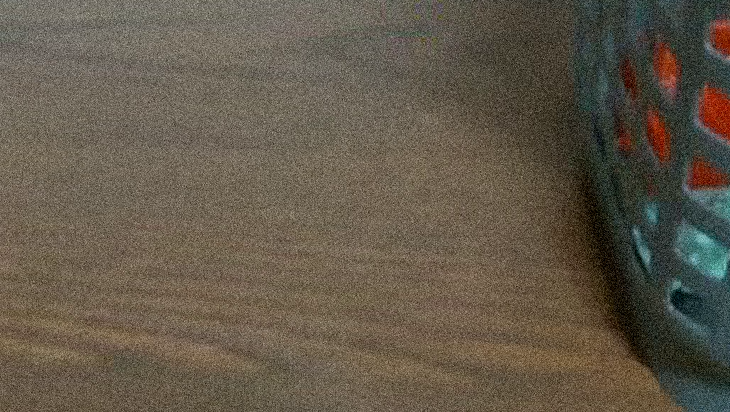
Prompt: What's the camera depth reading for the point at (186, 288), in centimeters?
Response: ~37.0 cm.

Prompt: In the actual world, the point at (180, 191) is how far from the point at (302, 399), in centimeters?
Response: ~14.1 cm.

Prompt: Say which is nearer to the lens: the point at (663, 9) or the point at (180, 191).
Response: The point at (663, 9).

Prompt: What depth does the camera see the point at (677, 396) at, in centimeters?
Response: ~32.8 cm.

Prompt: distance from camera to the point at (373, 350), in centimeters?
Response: ~34.5 cm.

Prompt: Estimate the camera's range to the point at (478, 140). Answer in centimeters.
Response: ~46.7 cm.

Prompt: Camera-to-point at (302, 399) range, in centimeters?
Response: ~32.5 cm.

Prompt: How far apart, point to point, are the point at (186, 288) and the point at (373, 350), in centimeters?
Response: ~8.2 cm.

